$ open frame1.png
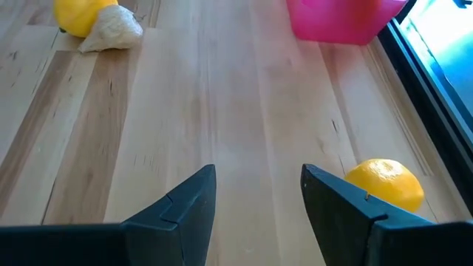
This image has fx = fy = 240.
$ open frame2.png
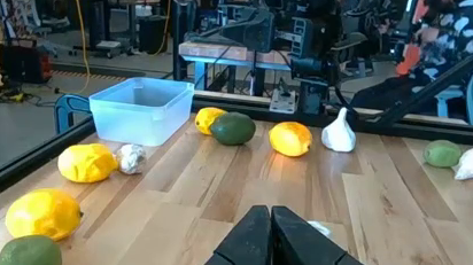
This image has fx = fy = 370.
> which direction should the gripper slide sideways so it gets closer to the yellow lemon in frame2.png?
left
